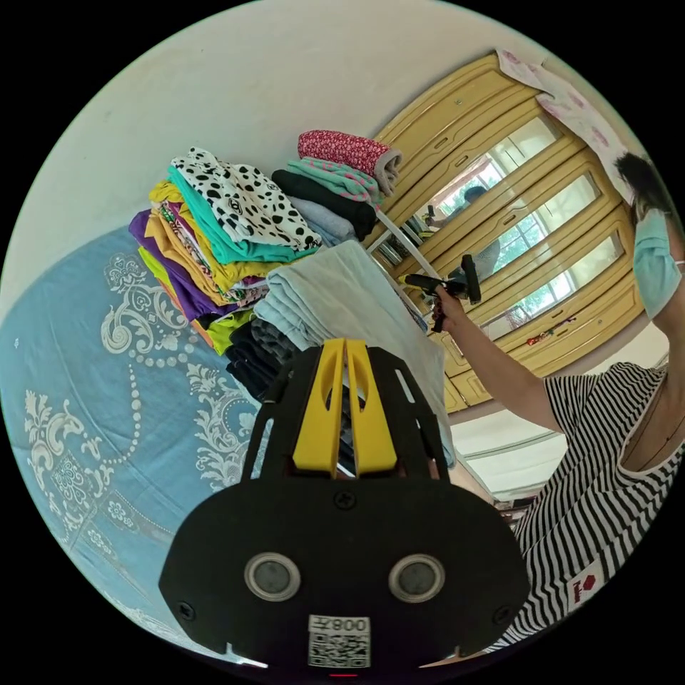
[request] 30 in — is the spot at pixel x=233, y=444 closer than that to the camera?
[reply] Yes
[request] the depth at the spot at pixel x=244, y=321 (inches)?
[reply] About 26.3 in
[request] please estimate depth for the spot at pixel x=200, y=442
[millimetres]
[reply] About 500 mm
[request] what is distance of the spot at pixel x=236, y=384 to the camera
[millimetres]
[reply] About 651 mm
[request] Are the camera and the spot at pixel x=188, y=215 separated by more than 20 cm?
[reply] Yes
